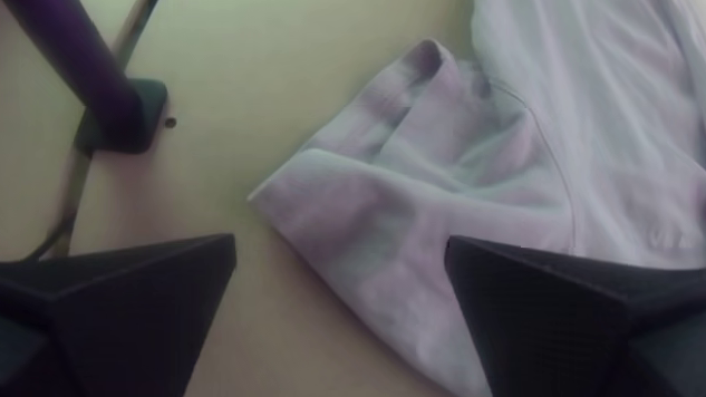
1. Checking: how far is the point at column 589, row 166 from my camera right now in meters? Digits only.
0.203
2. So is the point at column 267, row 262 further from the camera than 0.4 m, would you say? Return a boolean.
False
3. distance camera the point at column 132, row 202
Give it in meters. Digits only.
0.179
